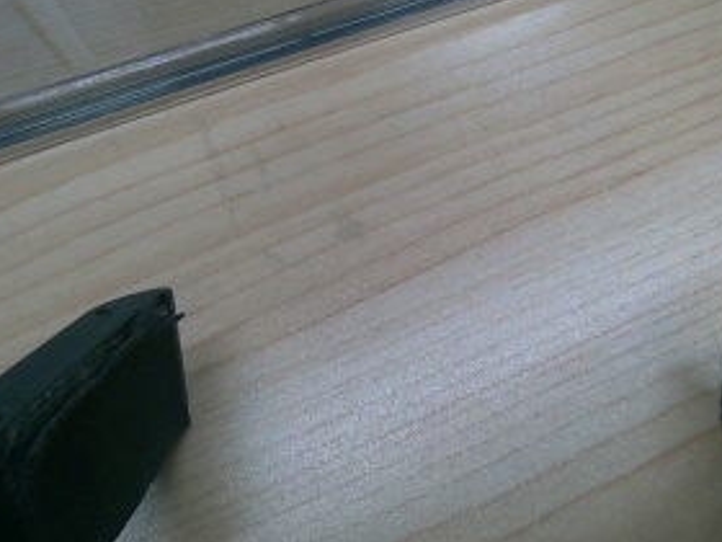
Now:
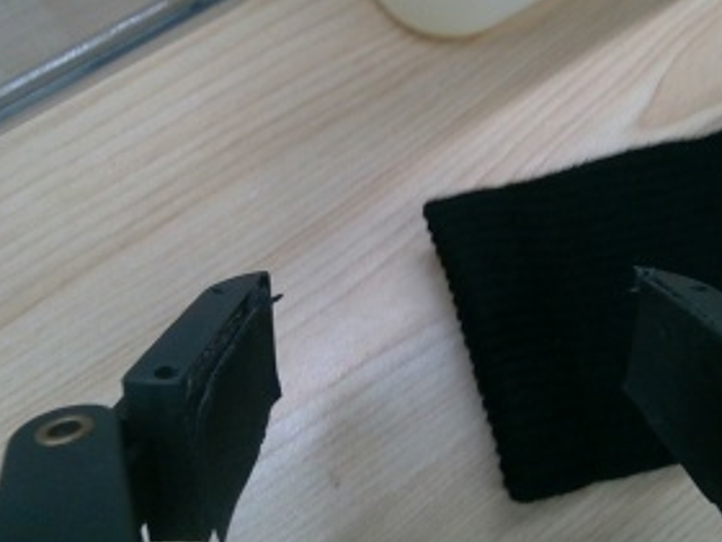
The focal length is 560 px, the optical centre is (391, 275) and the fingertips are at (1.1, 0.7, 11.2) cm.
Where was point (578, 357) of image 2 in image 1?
out of view
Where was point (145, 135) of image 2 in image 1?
[580, 68]
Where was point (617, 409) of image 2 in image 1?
out of view
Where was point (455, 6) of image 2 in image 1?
out of view
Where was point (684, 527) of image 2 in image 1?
out of view
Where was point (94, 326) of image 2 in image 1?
[552, 297]
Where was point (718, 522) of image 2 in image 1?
out of view
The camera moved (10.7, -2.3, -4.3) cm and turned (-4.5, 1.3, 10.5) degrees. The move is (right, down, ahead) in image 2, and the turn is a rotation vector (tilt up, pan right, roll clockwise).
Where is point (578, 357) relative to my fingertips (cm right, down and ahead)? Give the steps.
Match in image 1: out of view, so can't triangulate
Depth by eye ≈ 13.6 cm
Right of the camera = (x − centre x) × depth ÷ focal length = (578 − 391) × 13.6 ÷ 560 = 4.5 cm
Down from the camera = (y − centre y) × depth ÷ focal length = (357 − 275) × 13.6 ÷ 560 = 2.0 cm
From the fingertips = (right, down, depth) − fingertips = (4.5, 2.0, 13.6) − (1.1, 0.7, 11.2) = (3.4, 1.3, 2.4) cm
Is that point where the fingertips would close? no
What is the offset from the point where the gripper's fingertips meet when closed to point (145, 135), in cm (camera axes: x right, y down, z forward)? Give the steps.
Match in image 1: (580, 68)
Lens distortion: small
Without the rotation = (580, 68) rotated by (4.5, -1.3, -10.5) degrees = (526, -13)
Parallax in x = 526 − 145 = 381 px
Pixels from centre = 526 − 391 = 135 px
Depth = (focal length × move right − pixels from centre × move ahead) ÷ parallax = (560 × 10.7 − 135 × (-4.3)) ÷ 381 = (5992 − (-580.5)) ÷ 381 = 6572.5 ÷ 381 = 17.3 cm
Right of the camera = (x − centre x) × depth ÷ focal length = (145 − 391) × 17.3 ÷ 560 = -7.6 cm
Down from the camera = (y − centre y) × depth ÷ focal length = (135 − 275) × 17.3 ÷ 560 = -4.3 cm
From the fingertips = (right, down, depth) − fingertips = (-7.6, -4.3, 17.3) − (1.1, 0.7, 11.2) = (-8.7, -5.0, 6.1) cm
Is that point where the fingertips would close? no
